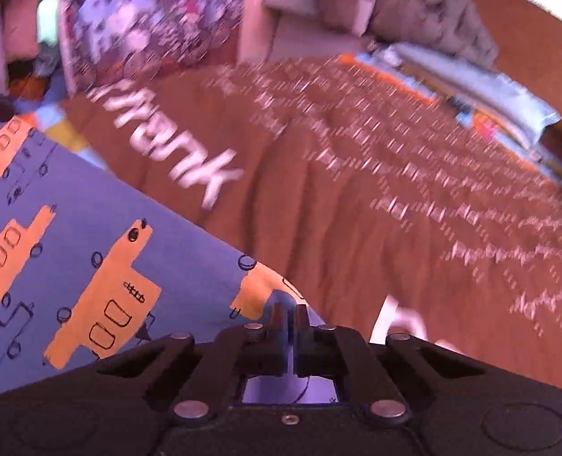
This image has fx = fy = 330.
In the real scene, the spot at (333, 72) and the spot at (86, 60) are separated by 60.9 cm, point to point.
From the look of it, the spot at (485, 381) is 5.9 cm from the camera.
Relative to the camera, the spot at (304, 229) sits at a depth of 29.9 cm.
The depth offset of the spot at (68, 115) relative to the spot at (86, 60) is -33.3 cm.
